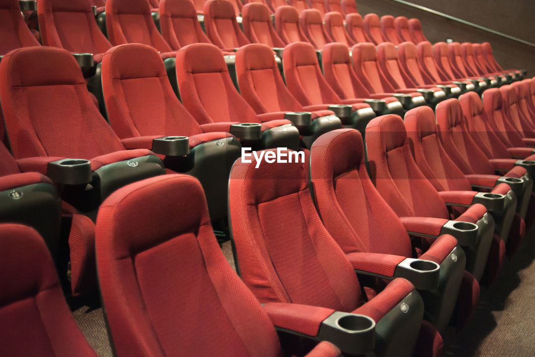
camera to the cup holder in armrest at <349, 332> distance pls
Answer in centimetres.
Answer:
159.3 centimetres
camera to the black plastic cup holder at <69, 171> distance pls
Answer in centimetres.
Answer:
192.2 centimetres
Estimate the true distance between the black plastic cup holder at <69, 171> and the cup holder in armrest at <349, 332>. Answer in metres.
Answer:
0.861 metres
